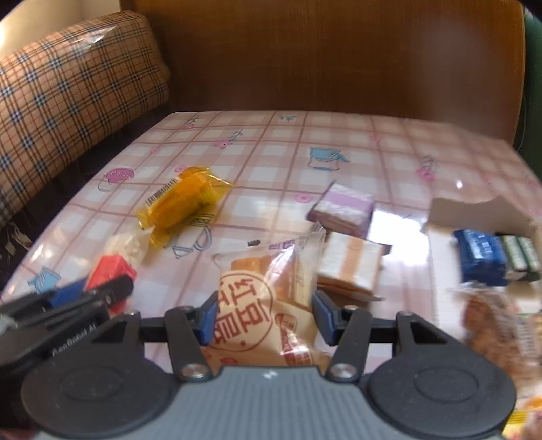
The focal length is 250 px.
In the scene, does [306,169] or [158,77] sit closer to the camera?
[306,169]

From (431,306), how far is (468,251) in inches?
2.60

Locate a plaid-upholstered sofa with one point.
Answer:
(68, 88)

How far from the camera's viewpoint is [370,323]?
84 mm

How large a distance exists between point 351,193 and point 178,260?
18.2 cm

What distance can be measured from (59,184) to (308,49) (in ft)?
3.457

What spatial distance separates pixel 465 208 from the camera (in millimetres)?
215

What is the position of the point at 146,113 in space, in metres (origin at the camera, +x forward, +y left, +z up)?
(0.889, 0.536, 0.524)

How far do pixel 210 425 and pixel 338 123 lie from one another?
1.532 ft

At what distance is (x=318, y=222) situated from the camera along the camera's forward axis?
0.234 m

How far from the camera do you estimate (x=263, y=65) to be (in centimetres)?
80.3

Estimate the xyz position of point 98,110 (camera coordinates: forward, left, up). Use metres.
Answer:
(0.626, 0.592, 0.429)

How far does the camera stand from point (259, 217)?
10.30 inches

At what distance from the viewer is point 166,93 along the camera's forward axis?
88.2 cm

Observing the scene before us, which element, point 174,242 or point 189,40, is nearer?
point 174,242

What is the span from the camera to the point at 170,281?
21.6 centimetres

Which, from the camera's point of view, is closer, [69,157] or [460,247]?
[460,247]

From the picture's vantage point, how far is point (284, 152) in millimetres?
351
